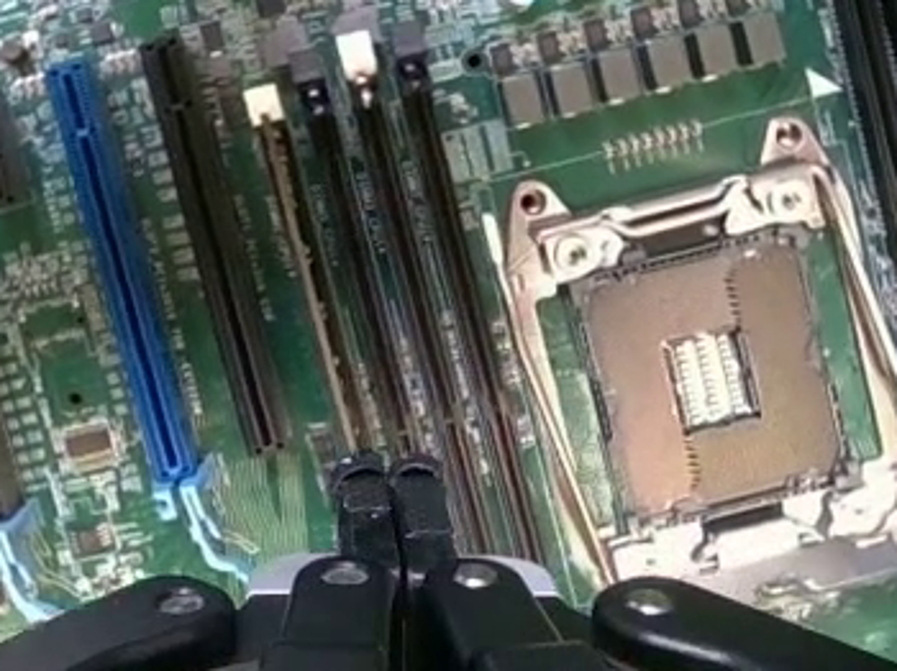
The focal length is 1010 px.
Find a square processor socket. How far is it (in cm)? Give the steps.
Location: (706, 364)
Endpoints: (683, 260), (743, 509)
Size in pixels = sqrt((743 - 683)**2 + (509 - 260)**2) = 256 px
Actual size ~ 5.6 cm
Distance = focal length * actual size / size in pixels = 1010 * 5.6 / 256 = 22.1 cm
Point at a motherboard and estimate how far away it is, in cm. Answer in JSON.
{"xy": [580, 124], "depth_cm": 21.5}
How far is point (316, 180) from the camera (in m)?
0.215
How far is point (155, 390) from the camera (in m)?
0.212
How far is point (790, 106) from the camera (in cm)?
21.4
